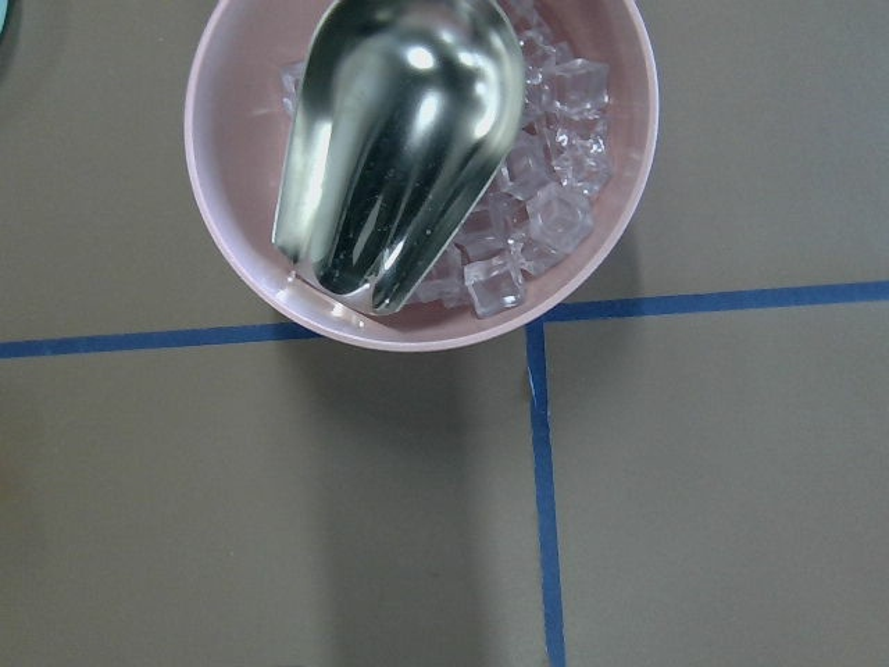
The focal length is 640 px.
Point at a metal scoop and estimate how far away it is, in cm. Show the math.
Location: (406, 121)
Edge pixels: (294, 124), (494, 172)
Size in pixels = sqrt((494 - 294)^2 + (172 - 124)^2) = 206 px
True size: about 9.2 cm
Depth = focal length * true size / size in pixels = 640 * 9.2 / 206 = 28.6 cm
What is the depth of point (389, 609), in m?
0.352
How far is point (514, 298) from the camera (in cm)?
30.4
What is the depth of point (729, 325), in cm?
33.9
